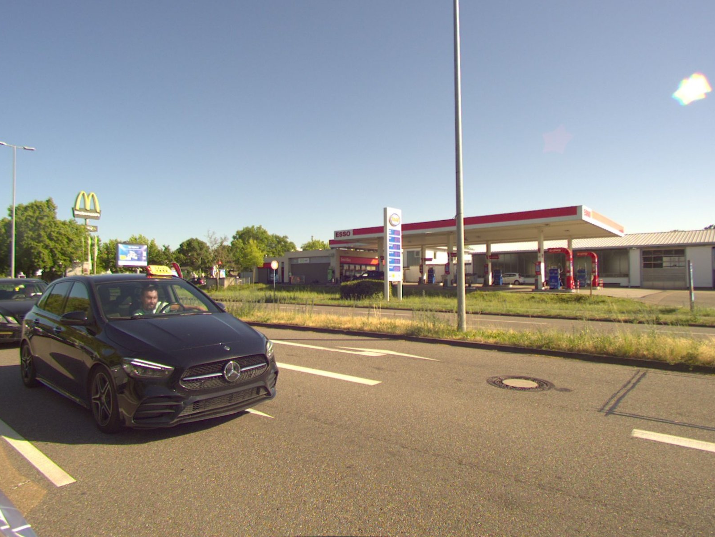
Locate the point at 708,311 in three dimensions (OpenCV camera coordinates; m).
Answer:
(15.75, 1.87, 20.70)

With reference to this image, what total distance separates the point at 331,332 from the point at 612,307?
18.1 meters

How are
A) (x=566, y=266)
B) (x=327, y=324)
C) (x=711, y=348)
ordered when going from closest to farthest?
(x=711, y=348) < (x=327, y=324) < (x=566, y=266)

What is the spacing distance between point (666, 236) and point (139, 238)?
2840 inches

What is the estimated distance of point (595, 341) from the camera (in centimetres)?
809

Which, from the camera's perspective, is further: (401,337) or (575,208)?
(575,208)

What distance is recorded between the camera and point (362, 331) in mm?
10693

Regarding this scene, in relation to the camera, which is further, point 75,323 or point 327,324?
point 327,324

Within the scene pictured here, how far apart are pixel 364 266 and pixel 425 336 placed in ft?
164

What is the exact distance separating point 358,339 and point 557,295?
939 inches

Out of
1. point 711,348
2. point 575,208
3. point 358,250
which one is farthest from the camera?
point 358,250

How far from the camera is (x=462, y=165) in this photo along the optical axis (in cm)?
998

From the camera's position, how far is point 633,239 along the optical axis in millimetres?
54289

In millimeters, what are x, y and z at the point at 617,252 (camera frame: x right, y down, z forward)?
(28761, -1687, 50652)

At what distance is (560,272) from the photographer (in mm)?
35535

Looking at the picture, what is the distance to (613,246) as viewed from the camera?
50639 millimetres

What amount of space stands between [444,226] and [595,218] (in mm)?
11146

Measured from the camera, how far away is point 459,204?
994cm

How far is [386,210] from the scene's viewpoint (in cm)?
3124

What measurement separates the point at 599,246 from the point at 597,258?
11376 millimetres

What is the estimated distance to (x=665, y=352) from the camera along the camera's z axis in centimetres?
729

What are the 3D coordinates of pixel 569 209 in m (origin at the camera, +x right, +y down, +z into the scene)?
(14.81, -4.03, 31.93)

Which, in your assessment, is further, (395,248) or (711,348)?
(395,248)
